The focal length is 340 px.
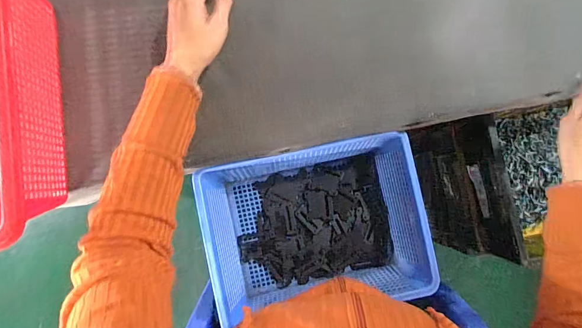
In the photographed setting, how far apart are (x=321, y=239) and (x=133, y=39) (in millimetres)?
387

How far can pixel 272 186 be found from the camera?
1.836 ft

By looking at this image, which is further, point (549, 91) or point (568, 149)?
point (549, 91)

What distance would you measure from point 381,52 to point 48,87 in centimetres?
40.9

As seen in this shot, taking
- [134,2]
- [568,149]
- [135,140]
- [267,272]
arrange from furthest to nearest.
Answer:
[267,272]
[134,2]
[568,149]
[135,140]

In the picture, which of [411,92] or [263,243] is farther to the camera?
[263,243]

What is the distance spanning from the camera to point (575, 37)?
46.5cm

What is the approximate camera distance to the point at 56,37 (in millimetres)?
432

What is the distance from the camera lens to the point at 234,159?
44.6cm

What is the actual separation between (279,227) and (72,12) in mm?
402

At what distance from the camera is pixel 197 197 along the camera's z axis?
0.459 meters

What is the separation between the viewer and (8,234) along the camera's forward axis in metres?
0.305

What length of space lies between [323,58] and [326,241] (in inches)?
11.07

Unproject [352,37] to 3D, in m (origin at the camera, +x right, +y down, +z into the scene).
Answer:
(0.083, -0.168, 0.454)

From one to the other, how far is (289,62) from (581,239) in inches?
15.73

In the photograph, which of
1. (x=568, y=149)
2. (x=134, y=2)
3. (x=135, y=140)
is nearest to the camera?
(x=135, y=140)

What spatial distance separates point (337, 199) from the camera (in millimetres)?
553

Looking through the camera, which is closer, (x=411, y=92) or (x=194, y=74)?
(x=194, y=74)

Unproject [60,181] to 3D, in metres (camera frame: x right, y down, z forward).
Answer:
(-0.273, 0.021, 0.417)

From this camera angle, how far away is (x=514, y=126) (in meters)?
0.616

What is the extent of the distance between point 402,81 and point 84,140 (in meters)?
0.413

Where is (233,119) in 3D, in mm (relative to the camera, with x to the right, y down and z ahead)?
(-73, -57, 440)

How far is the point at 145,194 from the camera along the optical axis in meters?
0.353
